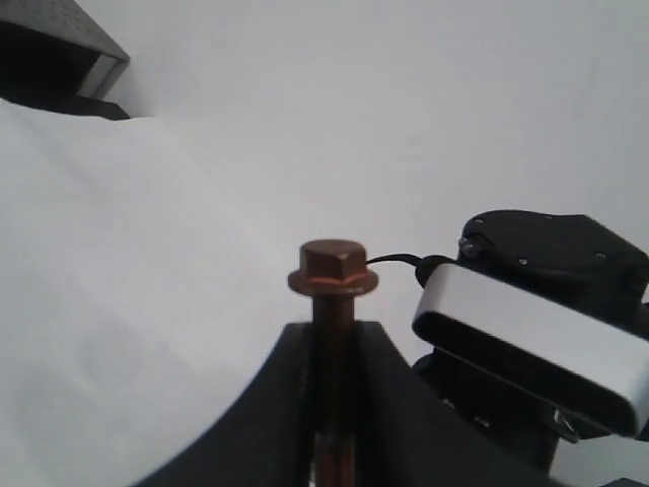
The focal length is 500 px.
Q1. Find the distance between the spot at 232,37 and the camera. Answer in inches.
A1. 28 inches.

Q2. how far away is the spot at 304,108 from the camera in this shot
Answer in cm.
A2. 71 centimetres.

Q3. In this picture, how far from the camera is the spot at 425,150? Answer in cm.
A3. 68 centimetres.

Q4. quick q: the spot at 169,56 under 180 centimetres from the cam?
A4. Yes.

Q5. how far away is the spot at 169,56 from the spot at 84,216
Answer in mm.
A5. 369 millimetres.

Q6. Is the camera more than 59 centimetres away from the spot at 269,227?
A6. Yes.

